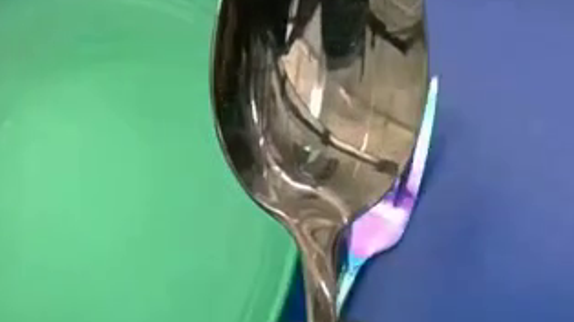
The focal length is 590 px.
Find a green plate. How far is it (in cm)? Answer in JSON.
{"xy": [72, 260], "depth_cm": 27.4}
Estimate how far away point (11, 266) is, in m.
0.29
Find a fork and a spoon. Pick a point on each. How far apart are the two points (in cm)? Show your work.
Fork: pixel (381, 225), depth ~ 21.8 cm
Spoon: pixel (318, 48), depth ~ 10.2 cm
Gap in the image plane ~ 4.4 cm
Depth gap = 21.8 - 10.2 = 11.6 cm
Distance = sqrt(gap in the image plane**2 + depth gap**2) = sqrt(4.4**2 + 11.6**2) = 12.4 cm
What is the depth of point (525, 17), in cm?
20.4
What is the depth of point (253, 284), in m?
0.23
